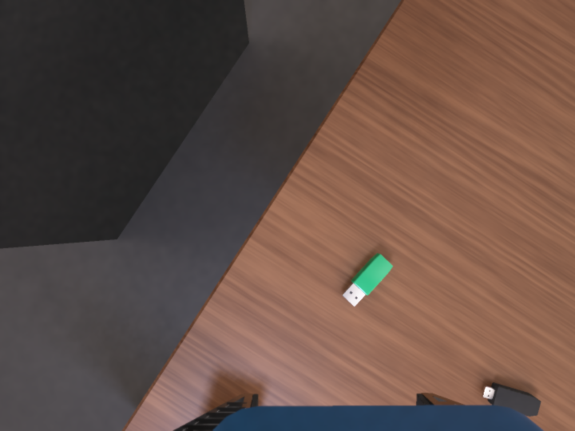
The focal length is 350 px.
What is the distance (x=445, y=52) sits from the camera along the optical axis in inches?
10.44

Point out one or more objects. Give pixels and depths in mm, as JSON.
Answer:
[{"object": "plug", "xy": [366, 278], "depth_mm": 248}]

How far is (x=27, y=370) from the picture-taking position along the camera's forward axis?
2.701ft

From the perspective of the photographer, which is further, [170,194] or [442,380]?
[170,194]

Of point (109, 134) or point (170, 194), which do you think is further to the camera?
point (170, 194)

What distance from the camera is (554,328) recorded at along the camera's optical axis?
10.31 inches

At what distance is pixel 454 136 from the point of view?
10.36 inches

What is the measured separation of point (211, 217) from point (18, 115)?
50.0cm

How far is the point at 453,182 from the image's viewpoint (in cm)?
26.2

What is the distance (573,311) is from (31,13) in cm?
52.7

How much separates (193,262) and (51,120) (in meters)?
0.484

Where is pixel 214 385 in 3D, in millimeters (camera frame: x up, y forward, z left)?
(-121, 249, 52)

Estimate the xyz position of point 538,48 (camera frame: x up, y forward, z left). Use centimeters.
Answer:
(12.8, 26.9, -19.3)

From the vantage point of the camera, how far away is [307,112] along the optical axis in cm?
87.4

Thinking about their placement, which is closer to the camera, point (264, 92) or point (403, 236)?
point (403, 236)

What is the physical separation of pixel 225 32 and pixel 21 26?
45.7cm

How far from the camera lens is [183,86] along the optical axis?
69.0cm

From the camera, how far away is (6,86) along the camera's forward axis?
34.7 cm
